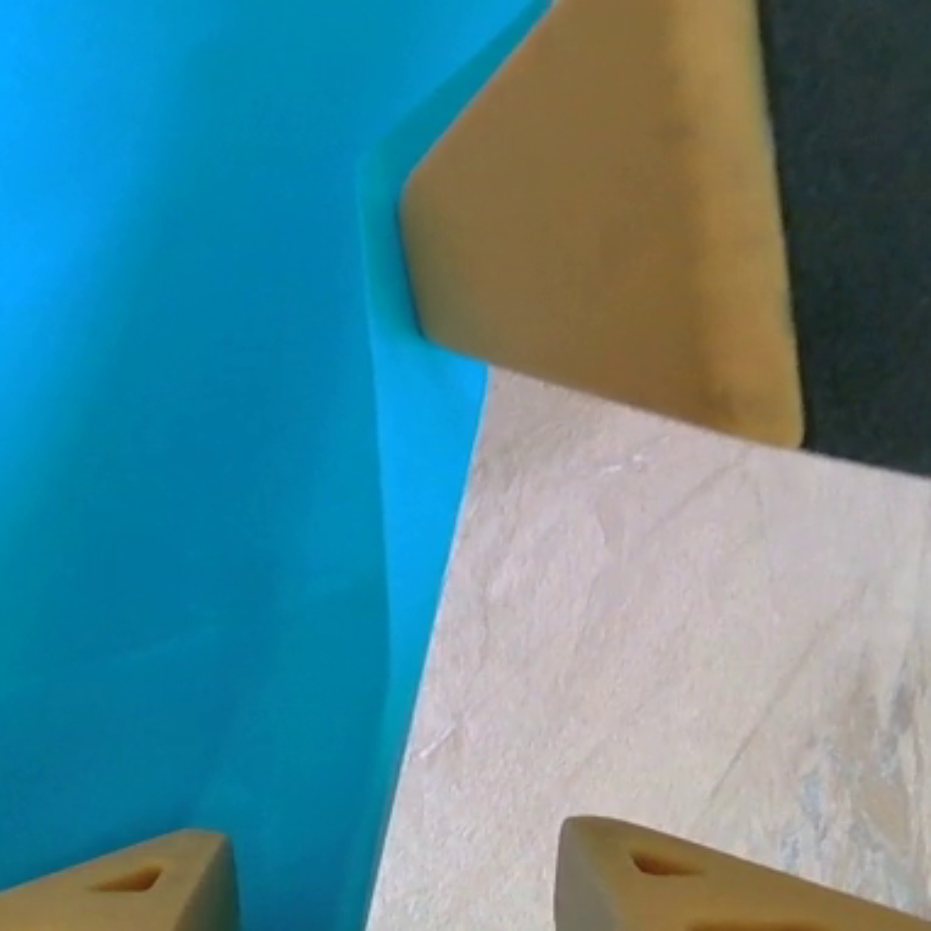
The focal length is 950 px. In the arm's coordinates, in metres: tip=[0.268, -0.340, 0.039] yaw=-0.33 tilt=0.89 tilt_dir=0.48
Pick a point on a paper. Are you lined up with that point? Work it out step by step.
Paper: at (147, 425)
Going straight down, the gripper lands at: (287, 835)
Gap right in the image ~ -0.020 m
Gap up in the image ~ 0.044 m
Image right, in the arm's axes = (cos(yaw), sin(yaw)) = (cos(-0.33), sin(-0.33)) = (0.946, -0.324)
Image up, in the arm's axes = (-sin(yaw), cos(yaw)) = (0.324, 0.946)
Move = gap right * image right + gap up * image up = -0.020 * (0.946, -0.324) + 0.044 * (0.324, 0.946) = (-0.005, 0.048) m
Goal = tip + move = (0.268, -0.340) + (-0.005, 0.048) = (0.263, -0.292) m
Length of the move = sqrt((-0.005)**2 + 0.048**2) = 0.048 m
Lined up (within 0.02 m)? 0.048 >= 0.02, so no
